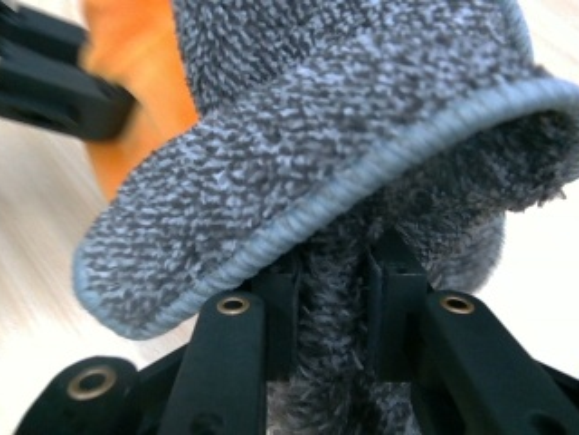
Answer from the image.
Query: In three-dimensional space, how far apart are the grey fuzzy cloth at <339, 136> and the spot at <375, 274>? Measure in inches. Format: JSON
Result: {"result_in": 1.1}
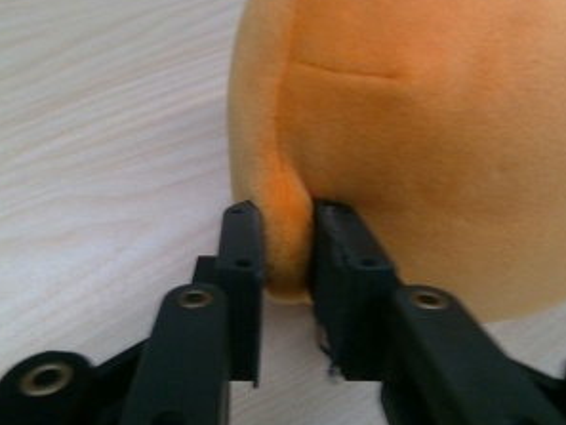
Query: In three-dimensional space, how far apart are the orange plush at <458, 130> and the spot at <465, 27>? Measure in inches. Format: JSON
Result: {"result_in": 1.0}
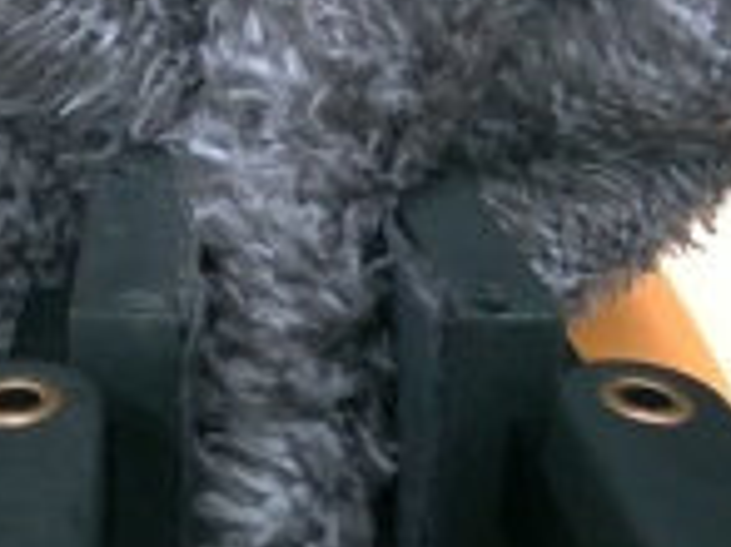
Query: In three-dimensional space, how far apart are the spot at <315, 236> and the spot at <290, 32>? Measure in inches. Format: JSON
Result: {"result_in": 0.6}
